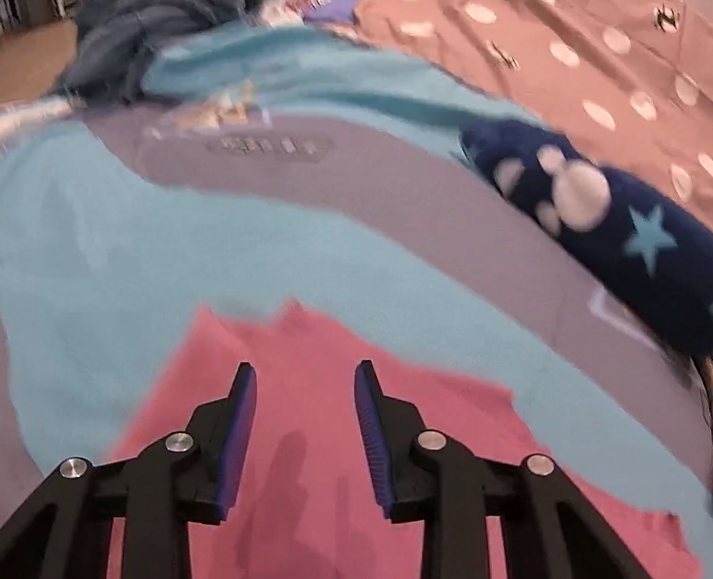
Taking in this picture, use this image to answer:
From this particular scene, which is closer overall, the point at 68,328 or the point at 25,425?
the point at 25,425

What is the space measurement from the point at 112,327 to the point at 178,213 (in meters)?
0.15

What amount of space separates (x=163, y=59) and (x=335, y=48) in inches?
11.38

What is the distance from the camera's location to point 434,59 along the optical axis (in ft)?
1.79

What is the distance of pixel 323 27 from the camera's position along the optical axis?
1.744 feet

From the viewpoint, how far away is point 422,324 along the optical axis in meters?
0.21

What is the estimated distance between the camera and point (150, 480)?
0.06 meters

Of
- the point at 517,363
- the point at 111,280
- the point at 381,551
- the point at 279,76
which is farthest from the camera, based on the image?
the point at 279,76

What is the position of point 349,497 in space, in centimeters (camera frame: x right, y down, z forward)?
(-0.1, 9.1, 14.2)

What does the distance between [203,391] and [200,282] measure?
0.09 meters

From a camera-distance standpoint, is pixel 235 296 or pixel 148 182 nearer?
pixel 235 296

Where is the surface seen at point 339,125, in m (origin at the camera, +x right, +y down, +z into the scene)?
(-0.015, -0.177, 0.369)

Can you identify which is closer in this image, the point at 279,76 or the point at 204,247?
the point at 204,247

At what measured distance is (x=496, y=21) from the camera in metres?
0.58

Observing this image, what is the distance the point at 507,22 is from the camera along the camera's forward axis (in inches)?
22.88

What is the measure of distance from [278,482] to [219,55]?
62.5 cm

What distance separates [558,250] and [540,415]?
162mm

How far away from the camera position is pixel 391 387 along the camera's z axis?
175mm

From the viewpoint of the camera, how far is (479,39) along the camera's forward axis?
0.55 m

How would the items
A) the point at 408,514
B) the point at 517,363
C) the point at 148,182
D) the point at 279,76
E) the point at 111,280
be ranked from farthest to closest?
the point at 279,76 → the point at 148,182 → the point at 111,280 → the point at 517,363 → the point at 408,514

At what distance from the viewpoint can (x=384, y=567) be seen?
4.99 inches

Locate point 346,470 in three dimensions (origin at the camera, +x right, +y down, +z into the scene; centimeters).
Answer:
(-0.3, 8.0, 14.9)

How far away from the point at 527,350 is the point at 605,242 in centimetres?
15.4
